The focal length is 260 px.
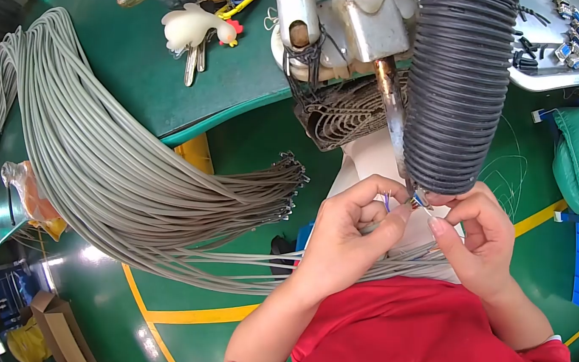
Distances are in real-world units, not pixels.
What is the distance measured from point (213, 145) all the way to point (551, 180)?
58.51 inches

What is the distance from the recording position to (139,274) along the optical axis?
3.533ft

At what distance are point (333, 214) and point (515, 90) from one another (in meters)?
1.123

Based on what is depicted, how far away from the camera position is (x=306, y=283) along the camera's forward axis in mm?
201

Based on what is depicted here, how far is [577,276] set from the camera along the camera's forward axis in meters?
0.628

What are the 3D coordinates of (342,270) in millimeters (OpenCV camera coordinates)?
(37, 67, 184)

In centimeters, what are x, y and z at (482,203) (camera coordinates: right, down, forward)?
(14.0, 1.9, 15.4)

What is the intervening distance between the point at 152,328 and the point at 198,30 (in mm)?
1393

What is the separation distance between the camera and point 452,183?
11.9cm

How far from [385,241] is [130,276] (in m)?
1.352

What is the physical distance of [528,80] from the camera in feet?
0.397

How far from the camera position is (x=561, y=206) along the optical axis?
65.4 centimetres

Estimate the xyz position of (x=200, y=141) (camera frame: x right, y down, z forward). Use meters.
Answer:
(-0.332, -0.138, 0.910)

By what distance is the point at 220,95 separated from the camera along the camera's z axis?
181 mm

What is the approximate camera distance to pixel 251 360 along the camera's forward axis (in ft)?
0.810

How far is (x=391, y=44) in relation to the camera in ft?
0.371
